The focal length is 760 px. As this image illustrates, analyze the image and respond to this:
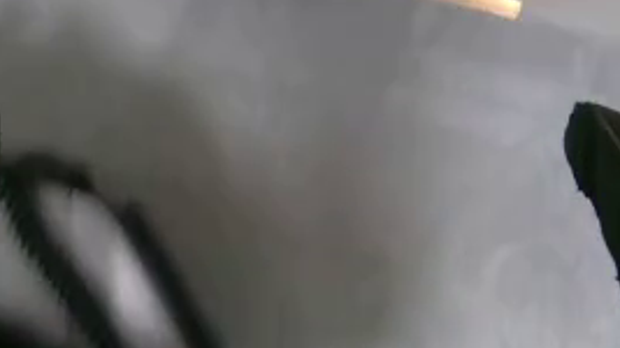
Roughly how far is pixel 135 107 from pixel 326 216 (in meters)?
0.205

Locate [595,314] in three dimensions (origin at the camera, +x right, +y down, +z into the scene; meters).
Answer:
(0.243, 0.120, 0.684)

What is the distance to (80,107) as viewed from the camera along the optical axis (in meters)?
0.709

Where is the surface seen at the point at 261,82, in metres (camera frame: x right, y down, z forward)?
(-0.045, -0.084, 0.684)

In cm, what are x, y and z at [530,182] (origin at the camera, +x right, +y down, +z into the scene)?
(18.5, 0.6, 66.6)

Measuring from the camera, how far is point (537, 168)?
0.663m

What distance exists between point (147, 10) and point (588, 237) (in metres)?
0.439

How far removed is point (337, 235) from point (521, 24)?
24.2 centimetres

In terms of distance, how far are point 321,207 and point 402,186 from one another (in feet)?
0.247

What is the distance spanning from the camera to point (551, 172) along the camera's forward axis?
26.34 inches

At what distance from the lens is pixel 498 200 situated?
0.674 metres

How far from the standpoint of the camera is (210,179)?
0.705 meters

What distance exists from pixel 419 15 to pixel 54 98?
350 mm

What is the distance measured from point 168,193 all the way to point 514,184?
309 mm

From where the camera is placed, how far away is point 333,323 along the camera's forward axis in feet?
2.312

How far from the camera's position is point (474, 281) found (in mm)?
691

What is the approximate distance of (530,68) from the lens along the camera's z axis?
0.654 metres

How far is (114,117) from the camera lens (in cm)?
70.6
